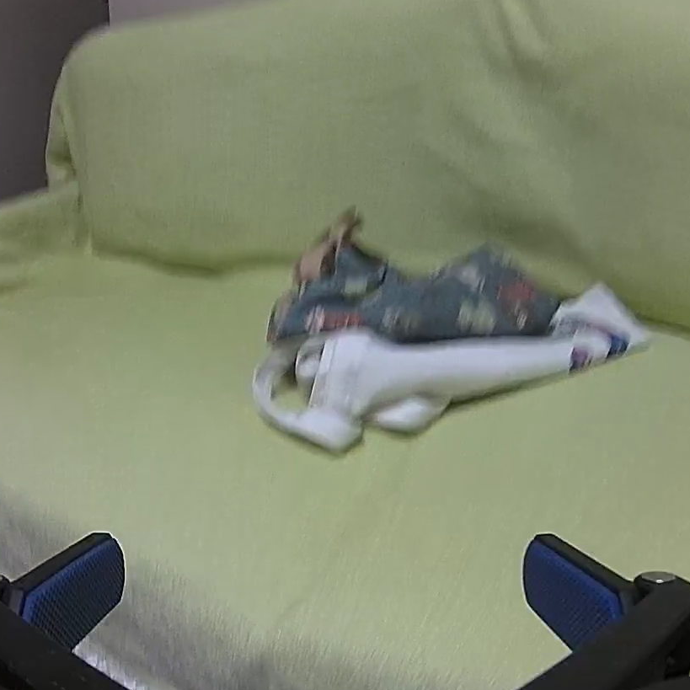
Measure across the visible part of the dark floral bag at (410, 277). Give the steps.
Physical span ≈ 25.3 cm
Opposite edges: (294, 277), (528, 278)
Apparent span = √((528 - 294)² + (278 - 277)²) = 234 px
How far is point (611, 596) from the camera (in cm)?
9.7
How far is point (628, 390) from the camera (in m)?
0.55
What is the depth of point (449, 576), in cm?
38.7
